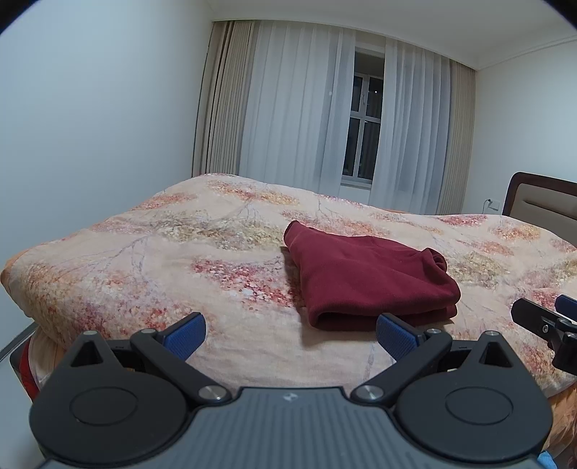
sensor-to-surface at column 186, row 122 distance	2.34 metres
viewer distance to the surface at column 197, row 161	2.73 metres
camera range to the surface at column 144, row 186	1.85 metres
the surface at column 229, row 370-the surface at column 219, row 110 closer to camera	the surface at column 229, row 370
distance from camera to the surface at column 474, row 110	2.34 metres
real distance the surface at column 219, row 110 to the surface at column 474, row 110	3.00 metres
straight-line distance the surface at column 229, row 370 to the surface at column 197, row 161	2.92 metres
